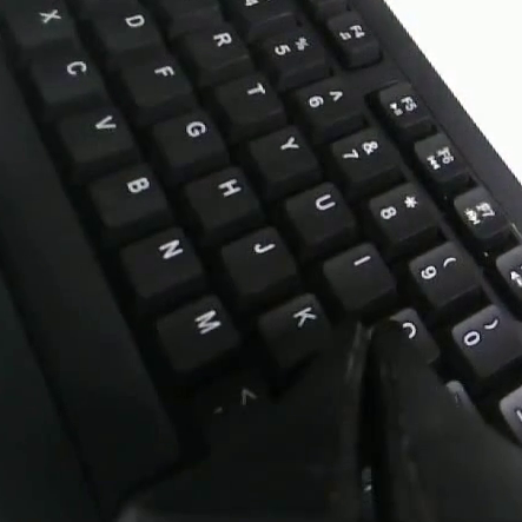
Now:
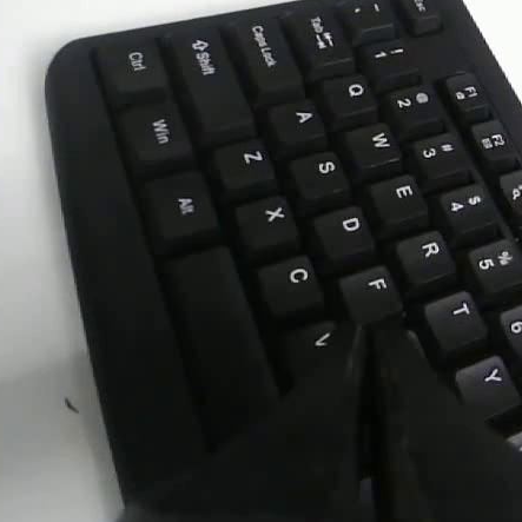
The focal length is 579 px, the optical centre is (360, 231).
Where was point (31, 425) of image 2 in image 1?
out of view
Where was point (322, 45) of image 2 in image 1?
out of view
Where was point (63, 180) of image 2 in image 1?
out of view
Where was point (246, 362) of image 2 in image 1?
[20, 147]
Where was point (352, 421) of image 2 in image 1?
on the gripper
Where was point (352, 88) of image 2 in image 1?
out of view
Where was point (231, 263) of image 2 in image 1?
[3, 63]
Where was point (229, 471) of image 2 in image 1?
on the gripper
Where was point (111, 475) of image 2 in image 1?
out of view
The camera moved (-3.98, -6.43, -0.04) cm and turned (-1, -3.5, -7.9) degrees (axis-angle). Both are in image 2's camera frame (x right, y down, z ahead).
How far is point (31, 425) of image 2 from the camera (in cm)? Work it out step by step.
In image 1: out of view, so can't triangulate
Depth ~ 14.4 cm
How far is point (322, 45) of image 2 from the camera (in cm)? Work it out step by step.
In image 1: out of view, so can't triangulate
Depth ~ 18.4 cm
